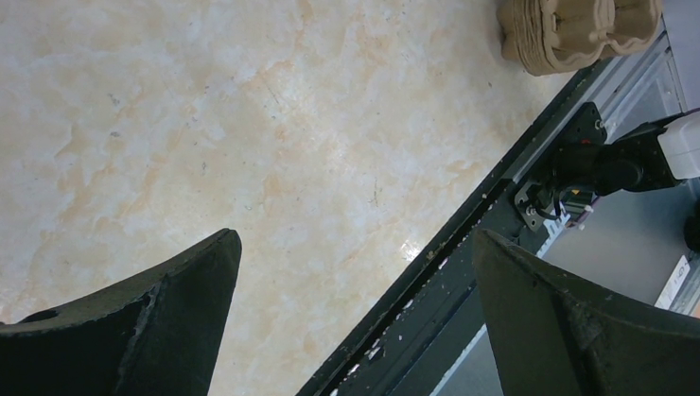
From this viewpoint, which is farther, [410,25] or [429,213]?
[429,213]

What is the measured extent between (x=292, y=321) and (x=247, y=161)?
0.164 m

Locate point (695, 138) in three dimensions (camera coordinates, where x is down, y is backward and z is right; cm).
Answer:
(-5.6, -37.5, 32.5)

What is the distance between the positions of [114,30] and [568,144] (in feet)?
1.719

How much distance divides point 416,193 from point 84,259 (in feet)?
1.028

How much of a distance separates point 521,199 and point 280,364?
350mm

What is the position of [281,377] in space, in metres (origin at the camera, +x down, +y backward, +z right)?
(0.178, -0.409, -0.068)

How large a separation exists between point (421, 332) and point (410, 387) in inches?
2.64

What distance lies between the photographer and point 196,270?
0.111m

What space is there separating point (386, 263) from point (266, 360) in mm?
156

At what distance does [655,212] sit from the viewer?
2.264 feet

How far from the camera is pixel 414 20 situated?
415 millimetres

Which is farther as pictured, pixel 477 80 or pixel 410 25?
pixel 477 80

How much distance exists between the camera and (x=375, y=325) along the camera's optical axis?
0.455 metres

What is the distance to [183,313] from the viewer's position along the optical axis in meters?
0.103

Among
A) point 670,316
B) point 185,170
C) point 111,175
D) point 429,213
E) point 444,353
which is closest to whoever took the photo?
point 670,316

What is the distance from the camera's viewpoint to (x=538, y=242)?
55.6cm

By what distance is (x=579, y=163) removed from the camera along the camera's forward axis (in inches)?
19.60

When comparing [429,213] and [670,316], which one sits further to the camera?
[429,213]

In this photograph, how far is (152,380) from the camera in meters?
0.089

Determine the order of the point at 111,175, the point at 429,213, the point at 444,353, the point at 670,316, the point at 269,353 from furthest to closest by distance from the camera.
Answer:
the point at 444,353, the point at 429,213, the point at 269,353, the point at 111,175, the point at 670,316

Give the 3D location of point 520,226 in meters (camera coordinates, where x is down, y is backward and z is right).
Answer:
(0.037, -0.537, 0.226)

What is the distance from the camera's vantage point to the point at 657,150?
0.404m
